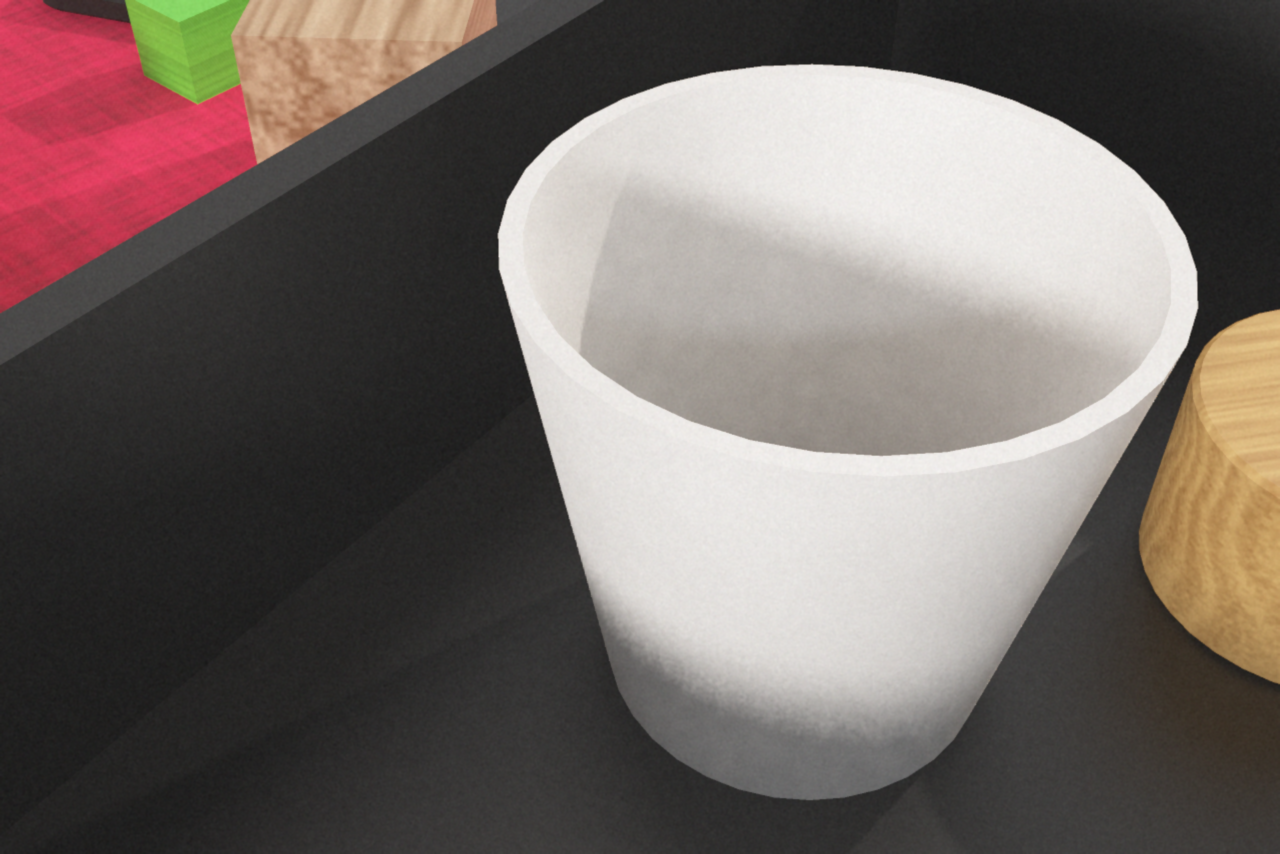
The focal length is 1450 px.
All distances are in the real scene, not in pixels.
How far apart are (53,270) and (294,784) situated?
0.151 metres

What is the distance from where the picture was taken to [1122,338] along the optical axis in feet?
0.615

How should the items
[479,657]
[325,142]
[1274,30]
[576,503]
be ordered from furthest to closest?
[1274,30], [479,657], [325,142], [576,503]

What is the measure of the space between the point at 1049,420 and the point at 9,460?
0.461ft

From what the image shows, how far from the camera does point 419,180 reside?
0.736ft

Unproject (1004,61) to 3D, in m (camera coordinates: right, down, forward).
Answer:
(0.084, -0.084, 0.334)

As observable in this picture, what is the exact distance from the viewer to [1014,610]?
0.612 ft

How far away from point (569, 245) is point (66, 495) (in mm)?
75

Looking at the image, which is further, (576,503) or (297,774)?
(297,774)

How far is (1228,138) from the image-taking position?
1.022ft

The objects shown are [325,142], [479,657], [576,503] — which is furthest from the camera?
[479,657]

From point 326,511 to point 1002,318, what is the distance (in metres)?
0.113

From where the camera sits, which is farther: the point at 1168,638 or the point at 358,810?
the point at 1168,638

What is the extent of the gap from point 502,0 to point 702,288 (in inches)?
7.62

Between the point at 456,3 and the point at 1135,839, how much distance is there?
0.208 m

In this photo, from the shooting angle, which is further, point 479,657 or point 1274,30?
point 1274,30

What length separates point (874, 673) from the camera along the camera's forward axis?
0.602 feet

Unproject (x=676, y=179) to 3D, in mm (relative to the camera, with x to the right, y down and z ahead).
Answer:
(5, -37, 213)

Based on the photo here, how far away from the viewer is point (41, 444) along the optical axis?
0.605 feet

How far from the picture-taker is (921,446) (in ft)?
0.774

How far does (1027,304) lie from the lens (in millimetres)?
211

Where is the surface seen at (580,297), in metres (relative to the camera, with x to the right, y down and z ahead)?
(-0.008, -0.018, 0.205)

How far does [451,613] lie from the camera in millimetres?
239
